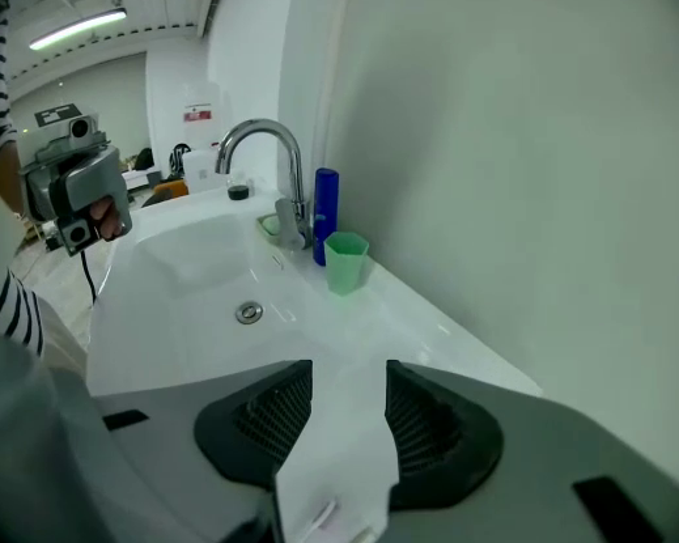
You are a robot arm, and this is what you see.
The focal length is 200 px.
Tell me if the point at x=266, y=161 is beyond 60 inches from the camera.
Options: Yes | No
No
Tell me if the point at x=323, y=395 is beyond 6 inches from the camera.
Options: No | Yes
Yes
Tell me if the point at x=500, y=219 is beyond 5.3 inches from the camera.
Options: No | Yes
Yes
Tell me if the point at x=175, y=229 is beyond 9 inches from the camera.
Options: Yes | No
Yes
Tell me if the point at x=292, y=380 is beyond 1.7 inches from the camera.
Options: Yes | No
Yes
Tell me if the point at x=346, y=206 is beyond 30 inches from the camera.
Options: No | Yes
No
